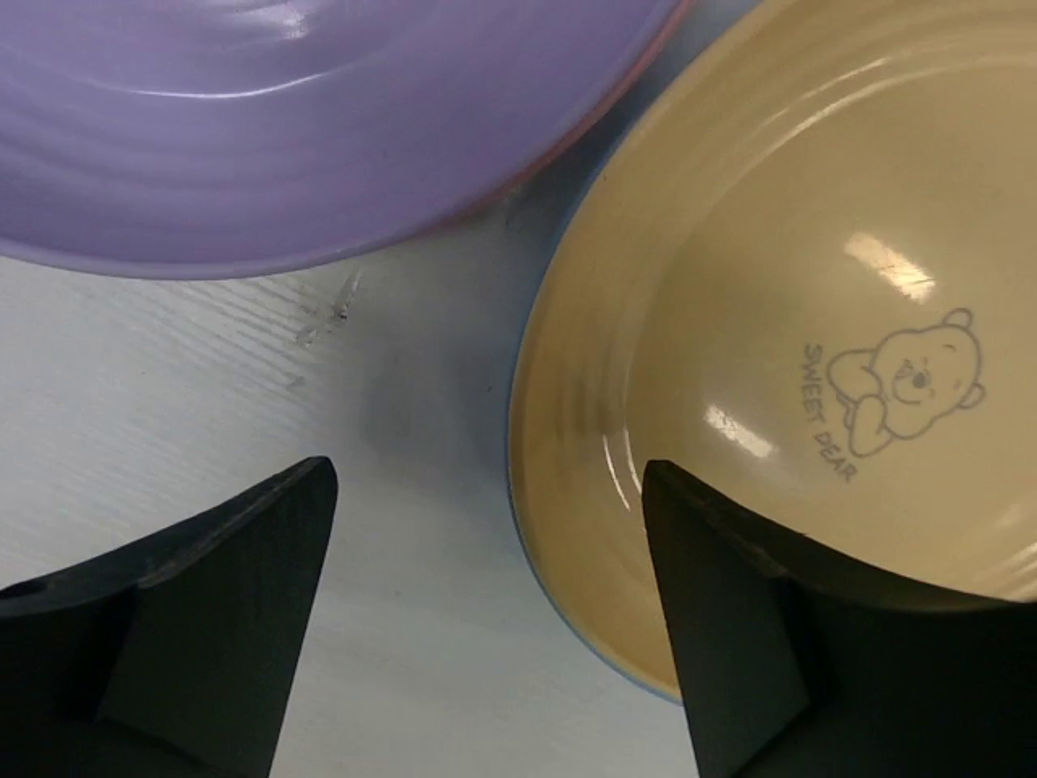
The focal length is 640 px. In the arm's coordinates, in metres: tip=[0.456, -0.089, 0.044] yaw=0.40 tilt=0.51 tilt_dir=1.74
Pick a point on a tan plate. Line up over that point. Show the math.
Tan plate: at (786, 303)
Where the gripper would land: (481, 433)
Offset right in the image ≈ 0.072 m
Offset up in the image ≈ 0.037 m
Image right, in the arm's axes = (cos(yaw), sin(yaw)) = (cos(0.40), sin(0.40)) = (0.921, 0.389)
Image up, in the arm's axes = (-sin(yaw), cos(yaw)) = (-0.389, 0.921)
Move = offset right · image right + offset up · image up = 0.072 · (0.921, 0.389) + 0.037 · (-0.389, 0.921) = (0.052, 0.062) m
Target = tip + move = (0.456, -0.089) + (0.052, 0.062) = (0.508, -0.027) m
Length of the move = √(0.052² + 0.062²) = 0.081 m
Lined up to begin with (within 0.02 m)? 0.081 ≥ 0.02, so no
